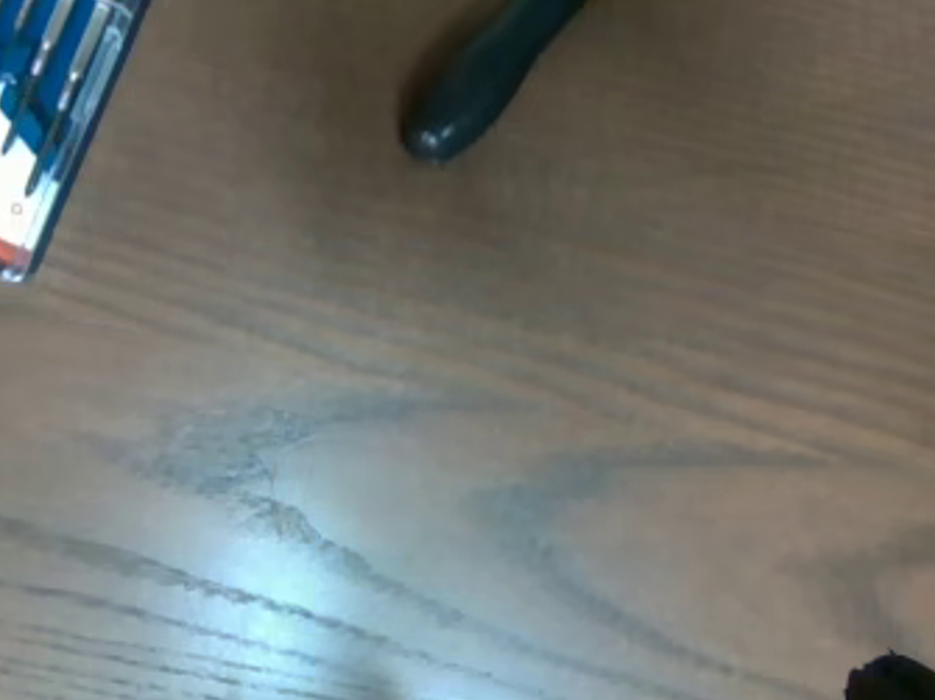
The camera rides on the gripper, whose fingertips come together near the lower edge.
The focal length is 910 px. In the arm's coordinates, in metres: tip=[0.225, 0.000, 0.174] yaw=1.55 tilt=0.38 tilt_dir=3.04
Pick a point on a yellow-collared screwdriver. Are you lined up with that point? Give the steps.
Yellow-collared screwdriver: at (464, 101)
Going straight down, the gripper lands at: (388, 440)
Offset right in the image ≈ 0.021 m
Offset up in the image ≈ 0.098 m
Image right, in the arm's axes = (cos(yaw), sin(yaw)) = (cos(1.55), sin(1.55)) = (0.021, 1.000)
Image up, in the arm's axes = (-sin(yaw), cos(yaw)) = (-1.000, 0.021)
Move = offset right × image right + offset up × image up = 0.021 × (0.021, 1.000) + 0.098 × (-1.000, 0.021) = (-0.098, 0.023) m
Goal = tip + move = (0.225, 0.000) + (-0.098, 0.023) = (0.127, 0.023) m
Distance to move = √((-0.098)² + 0.023²) = 0.101 m
Lined up (within 0.02 m)? 0.101 ≥ 0.02, so no
